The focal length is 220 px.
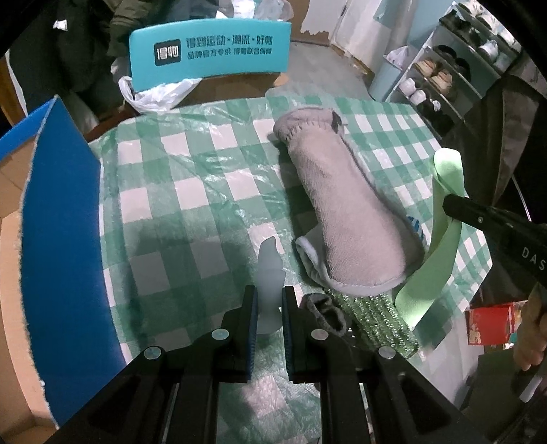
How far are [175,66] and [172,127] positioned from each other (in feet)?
0.726

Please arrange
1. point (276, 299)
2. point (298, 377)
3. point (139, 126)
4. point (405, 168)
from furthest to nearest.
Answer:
point (405, 168), point (139, 126), point (276, 299), point (298, 377)

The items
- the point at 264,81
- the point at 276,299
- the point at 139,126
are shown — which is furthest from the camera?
the point at 264,81

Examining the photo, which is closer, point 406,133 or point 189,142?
point 189,142

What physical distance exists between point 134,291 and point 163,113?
0.211m

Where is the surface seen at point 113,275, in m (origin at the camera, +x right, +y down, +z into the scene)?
(-0.143, 0.046, 0.156)

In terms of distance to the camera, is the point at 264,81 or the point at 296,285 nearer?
the point at 296,285

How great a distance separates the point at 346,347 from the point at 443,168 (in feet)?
0.535

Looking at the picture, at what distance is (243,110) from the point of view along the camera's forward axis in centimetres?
26.3

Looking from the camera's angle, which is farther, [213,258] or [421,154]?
[421,154]

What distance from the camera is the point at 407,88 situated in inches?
33.14

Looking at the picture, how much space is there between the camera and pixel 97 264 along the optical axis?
0.486 feet

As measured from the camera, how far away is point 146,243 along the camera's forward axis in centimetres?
17.5

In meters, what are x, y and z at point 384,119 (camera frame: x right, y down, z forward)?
(0.210, -0.196, 0.349)

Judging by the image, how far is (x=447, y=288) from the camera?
23.5 cm

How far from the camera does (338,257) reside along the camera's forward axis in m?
0.162

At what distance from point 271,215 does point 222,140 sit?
109 millimetres

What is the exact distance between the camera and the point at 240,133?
25.7cm

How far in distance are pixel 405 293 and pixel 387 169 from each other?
0.220 metres

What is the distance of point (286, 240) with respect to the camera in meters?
0.226

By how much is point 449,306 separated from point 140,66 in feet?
2.113

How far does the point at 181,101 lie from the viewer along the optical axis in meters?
0.403

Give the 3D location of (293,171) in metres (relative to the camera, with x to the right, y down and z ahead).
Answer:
(0.024, -0.061, 0.262)
